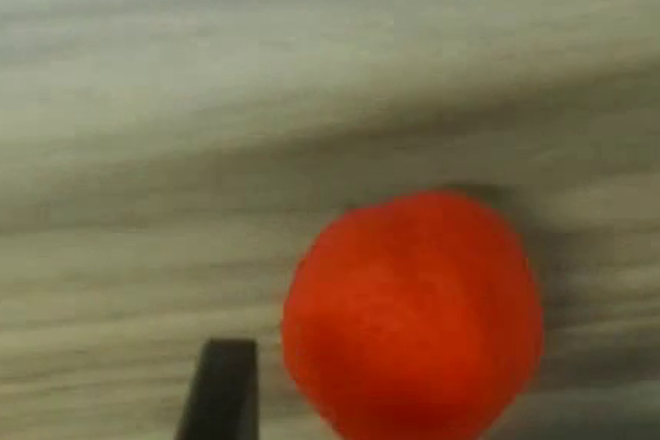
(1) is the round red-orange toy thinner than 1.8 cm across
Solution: No
